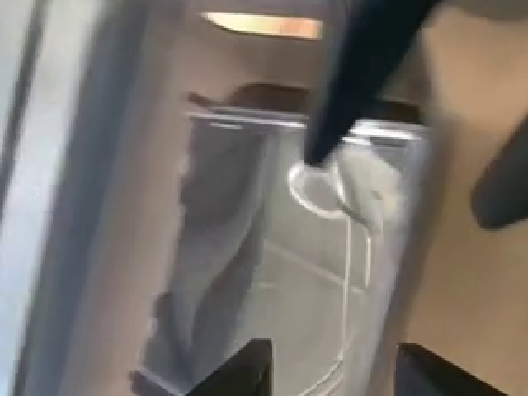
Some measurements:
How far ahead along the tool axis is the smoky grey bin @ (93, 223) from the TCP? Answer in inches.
8.5 inches

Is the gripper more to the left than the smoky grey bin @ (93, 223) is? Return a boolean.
false

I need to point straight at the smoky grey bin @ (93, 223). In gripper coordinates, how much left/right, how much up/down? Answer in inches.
left by 5.2 inches / down by 0.9 inches

